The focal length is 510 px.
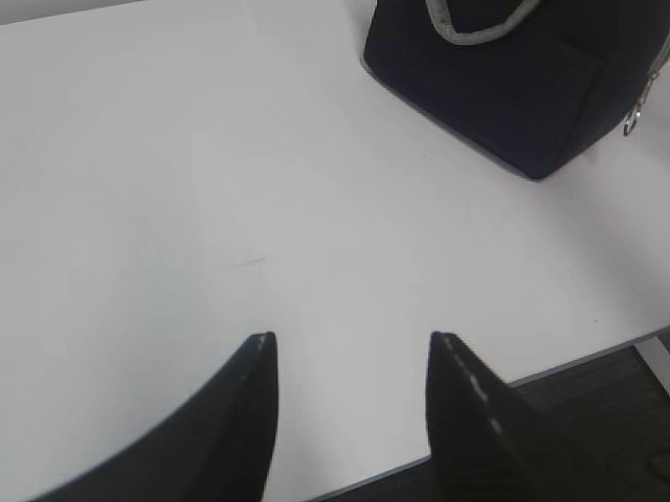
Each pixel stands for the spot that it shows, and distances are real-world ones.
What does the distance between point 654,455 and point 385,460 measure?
3.335ft

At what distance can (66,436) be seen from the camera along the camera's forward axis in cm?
35.1

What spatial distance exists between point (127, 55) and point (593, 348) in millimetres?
570

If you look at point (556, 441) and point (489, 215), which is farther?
point (489, 215)

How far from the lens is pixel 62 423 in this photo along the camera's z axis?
357 millimetres

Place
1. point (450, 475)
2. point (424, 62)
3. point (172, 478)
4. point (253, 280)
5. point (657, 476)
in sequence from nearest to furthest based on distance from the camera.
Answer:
point (172, 478) → point (450, 475) → point (253, 280) → point (424, 62) → point (657, 476)

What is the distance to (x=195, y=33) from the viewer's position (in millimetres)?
632

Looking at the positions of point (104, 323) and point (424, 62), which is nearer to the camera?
point (104, 323)

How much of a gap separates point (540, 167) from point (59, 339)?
0.42 meters

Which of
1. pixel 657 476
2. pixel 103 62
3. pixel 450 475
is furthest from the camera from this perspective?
pixel 657 476

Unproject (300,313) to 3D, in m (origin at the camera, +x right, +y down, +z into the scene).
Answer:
(-0.027, 0.062, 0.404)

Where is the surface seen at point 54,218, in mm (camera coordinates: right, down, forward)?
(-250, -14, 464)

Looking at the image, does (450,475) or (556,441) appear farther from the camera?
(450,475)

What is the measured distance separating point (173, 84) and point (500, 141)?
1.168ft

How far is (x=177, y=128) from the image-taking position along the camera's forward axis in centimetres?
53.3

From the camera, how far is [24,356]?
1.266 ft

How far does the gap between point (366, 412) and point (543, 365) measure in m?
0.13

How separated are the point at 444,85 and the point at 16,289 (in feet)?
1.36

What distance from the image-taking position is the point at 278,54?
1.987ft

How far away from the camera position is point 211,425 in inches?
3.12

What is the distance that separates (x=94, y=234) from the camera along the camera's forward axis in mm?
452

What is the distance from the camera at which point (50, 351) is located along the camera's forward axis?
388mm

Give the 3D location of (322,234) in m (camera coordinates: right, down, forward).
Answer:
(-0.011, 0.001, 0.450)
